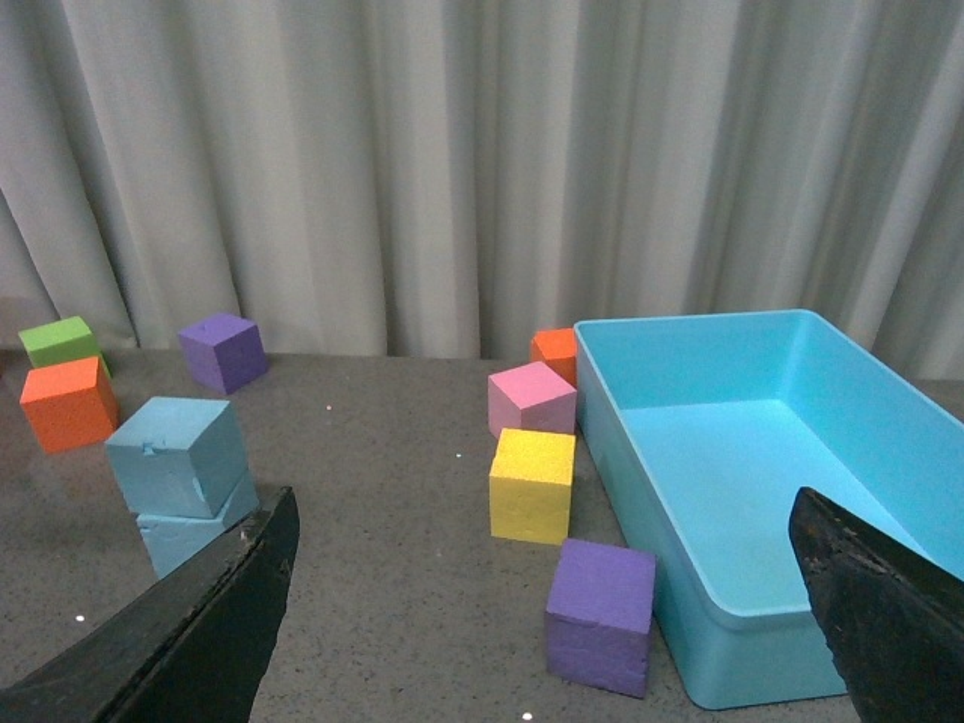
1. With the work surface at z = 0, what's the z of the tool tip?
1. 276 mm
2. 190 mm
1.
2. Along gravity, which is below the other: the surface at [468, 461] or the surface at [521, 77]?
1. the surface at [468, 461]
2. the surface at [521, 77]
1.
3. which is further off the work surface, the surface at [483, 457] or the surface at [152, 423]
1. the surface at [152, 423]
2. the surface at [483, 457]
1.
